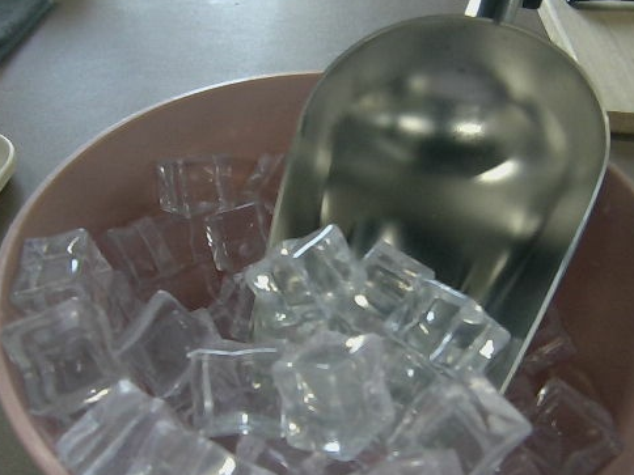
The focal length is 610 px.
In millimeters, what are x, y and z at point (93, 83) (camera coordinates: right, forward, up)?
(-158, 435, 109)

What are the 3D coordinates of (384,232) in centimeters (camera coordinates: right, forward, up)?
(2.3, 20.6, 0.2)

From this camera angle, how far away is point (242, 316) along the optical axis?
7.28 inches

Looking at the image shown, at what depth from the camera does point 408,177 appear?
0.671 feet

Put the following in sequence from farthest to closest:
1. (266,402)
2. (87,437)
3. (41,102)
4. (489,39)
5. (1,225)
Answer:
(41,102) > (1,225) > (489,39) > (266,402) > (87,437)

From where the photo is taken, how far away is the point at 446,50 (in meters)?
0.21

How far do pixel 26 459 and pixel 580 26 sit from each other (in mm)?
480

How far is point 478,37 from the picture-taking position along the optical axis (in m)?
0.21

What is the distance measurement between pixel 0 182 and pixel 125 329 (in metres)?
0.21

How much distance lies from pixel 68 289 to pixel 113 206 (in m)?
0.06

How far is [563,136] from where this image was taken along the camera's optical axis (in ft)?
0.66

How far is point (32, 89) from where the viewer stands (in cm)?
42.7

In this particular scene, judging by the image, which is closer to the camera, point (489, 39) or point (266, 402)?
point (266, 402)

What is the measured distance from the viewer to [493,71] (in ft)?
0.68

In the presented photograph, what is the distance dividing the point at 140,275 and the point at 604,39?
0.41 m

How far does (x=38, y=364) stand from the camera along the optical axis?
0.15 meters

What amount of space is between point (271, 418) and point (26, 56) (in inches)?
16.36

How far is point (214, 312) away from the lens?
0.673ft

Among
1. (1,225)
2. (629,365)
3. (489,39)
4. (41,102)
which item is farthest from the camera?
(41,102)

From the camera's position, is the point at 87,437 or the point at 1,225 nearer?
the point at 87,437

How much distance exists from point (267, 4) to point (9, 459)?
1.421 feet

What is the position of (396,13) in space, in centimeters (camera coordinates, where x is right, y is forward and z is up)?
(6.8, 53.5, 19.3)

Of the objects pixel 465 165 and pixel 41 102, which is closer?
pixel 465 165
